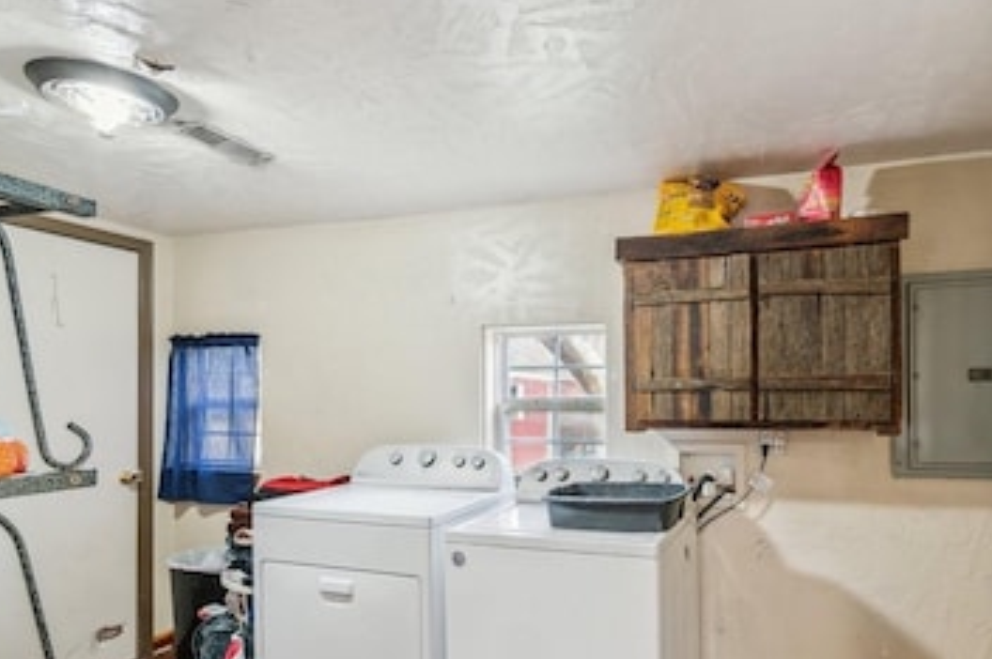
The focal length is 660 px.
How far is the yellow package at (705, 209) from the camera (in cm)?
247.9
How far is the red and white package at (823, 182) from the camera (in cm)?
228.3
